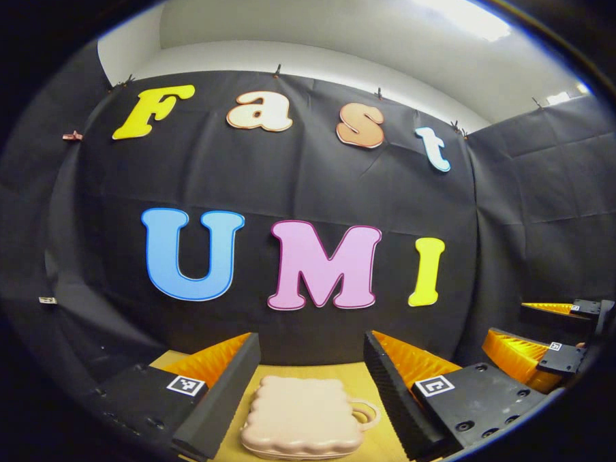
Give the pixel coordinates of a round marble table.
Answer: Not found
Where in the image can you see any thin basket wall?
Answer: No thin basket wall in this image
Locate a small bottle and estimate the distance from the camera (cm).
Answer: Small bottle not found
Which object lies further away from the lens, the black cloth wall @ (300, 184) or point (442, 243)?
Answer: Point (442, 243)
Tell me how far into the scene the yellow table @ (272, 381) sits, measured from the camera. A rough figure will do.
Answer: 42 cm
